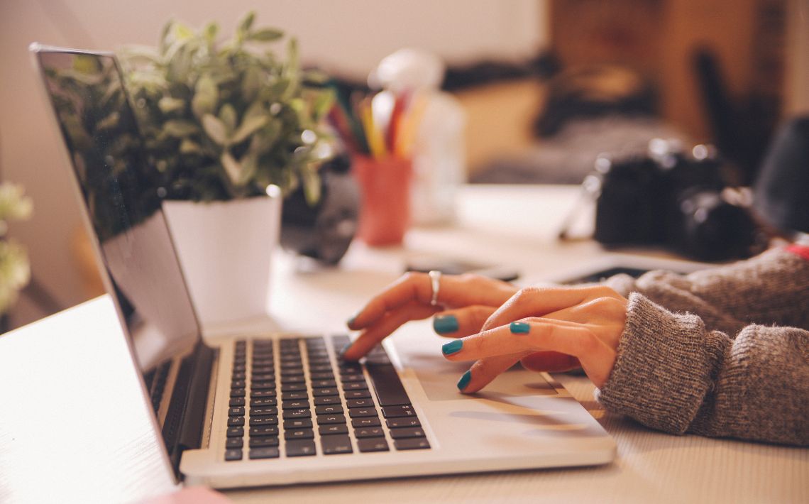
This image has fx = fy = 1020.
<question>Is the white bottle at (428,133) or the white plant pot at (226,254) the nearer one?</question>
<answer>the white plant pot</answer>
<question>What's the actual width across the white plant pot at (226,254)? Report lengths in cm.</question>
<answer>approx. 8.5 cm</answer>
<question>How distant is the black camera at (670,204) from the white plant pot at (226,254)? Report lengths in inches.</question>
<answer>approx. 17.0 in</answer>
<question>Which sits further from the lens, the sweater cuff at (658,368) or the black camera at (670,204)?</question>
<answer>the black camera</answer>
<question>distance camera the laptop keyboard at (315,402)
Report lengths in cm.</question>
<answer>approx. 55.5 cm</answer>
